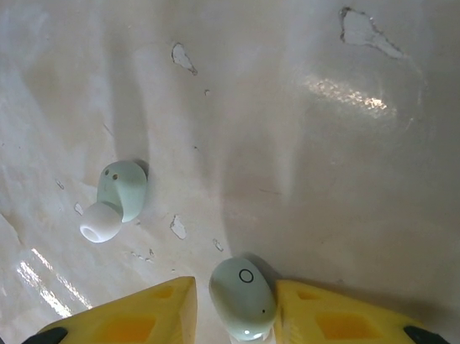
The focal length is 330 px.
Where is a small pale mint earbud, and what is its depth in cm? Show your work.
Pixel: (243, 302)
Edge pixels: (220, 318), (272, 294)
Span in the image = √((272 − 220)² + (318 − 294)²) = 57 px
Real span ≈ 1.5 cm
Distance = focal length × real span / span in the image = 330 × 1.5 / 57 = 8.7 cm
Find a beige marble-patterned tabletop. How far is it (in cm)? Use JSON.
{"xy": [319, 132], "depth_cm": 8.1}
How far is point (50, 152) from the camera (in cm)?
14.5
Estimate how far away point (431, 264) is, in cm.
7.2
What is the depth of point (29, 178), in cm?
15.7
